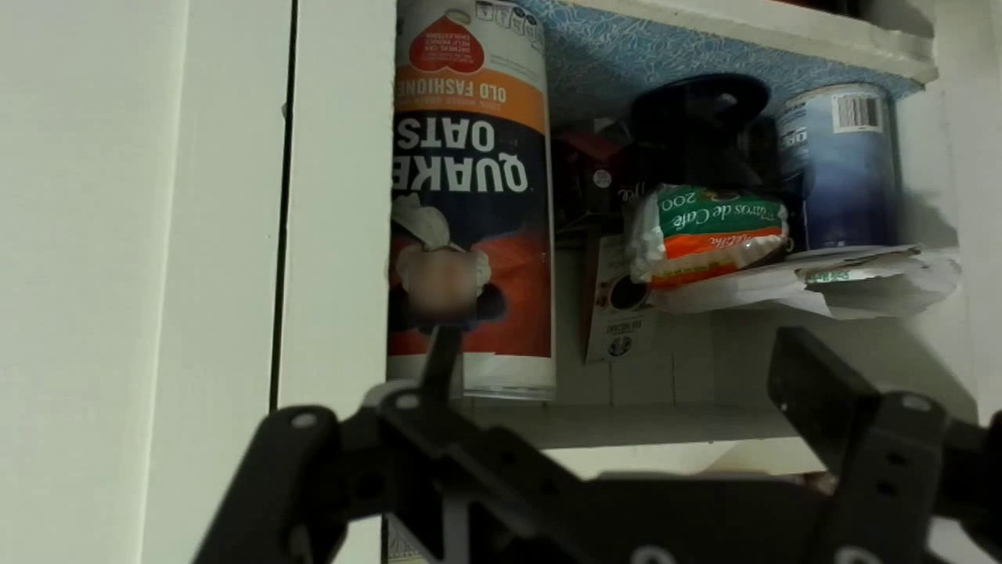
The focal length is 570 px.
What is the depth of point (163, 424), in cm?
23.0
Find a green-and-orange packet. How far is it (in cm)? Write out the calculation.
Location: (704, 232)
Edges: (630, 236), (787, 236)
Size in the image = 787 − 630 = 157 px
Physical size ≈ 11.6 cm
Distance from the camera = focal length × physical size ÷ size in the image = 570 × 11.6 ÷ 157 = 42.1 cm
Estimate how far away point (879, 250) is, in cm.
40.8
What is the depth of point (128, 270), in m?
0.233
